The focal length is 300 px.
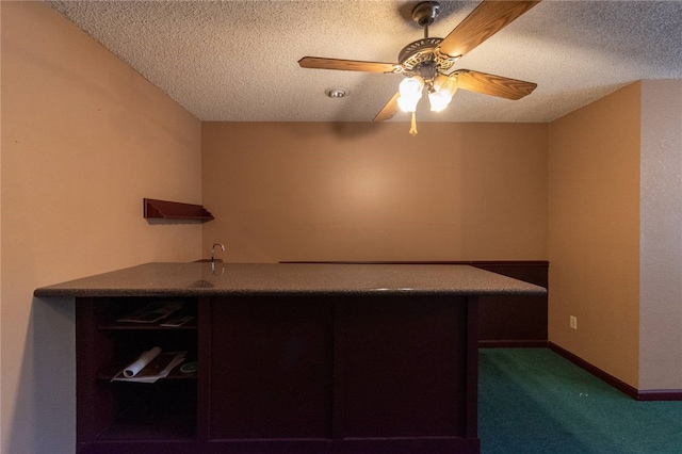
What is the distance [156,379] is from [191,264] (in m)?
0.83

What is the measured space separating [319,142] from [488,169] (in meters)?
1.82

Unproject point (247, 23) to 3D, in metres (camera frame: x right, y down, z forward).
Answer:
(-0.49, -1.08, 1.61)

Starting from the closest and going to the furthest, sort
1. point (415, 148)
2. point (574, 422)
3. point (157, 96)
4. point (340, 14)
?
point (340, 14), point (574, 422), point (157, 96), point (415, 148)

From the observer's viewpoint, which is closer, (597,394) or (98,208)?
(98,208)

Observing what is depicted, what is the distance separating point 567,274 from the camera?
2.96 m

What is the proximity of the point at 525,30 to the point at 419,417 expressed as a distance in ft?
7.18

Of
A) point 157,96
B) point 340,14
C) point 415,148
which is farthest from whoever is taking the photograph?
point 415,148

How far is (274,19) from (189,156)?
1.79 meters

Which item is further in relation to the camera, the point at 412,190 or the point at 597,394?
the point at 412,190

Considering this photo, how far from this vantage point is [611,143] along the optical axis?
97.7 inches

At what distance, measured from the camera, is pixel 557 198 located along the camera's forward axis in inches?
121

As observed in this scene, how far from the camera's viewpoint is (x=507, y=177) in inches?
126

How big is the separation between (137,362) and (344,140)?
8.33ft

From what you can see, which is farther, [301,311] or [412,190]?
[412,190]

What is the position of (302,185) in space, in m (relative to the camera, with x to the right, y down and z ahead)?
(-0.41, -0.43, 3.21)

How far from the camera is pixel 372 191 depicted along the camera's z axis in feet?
10.6

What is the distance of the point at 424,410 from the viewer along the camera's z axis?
5.41ft

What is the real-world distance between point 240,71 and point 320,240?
1714 mm

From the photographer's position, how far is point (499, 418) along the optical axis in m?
2.02

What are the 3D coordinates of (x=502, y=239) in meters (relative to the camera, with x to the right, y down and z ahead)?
(1.71, 0.13, 3.22)

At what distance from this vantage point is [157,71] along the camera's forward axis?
212 cm

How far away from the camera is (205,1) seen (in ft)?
4.78
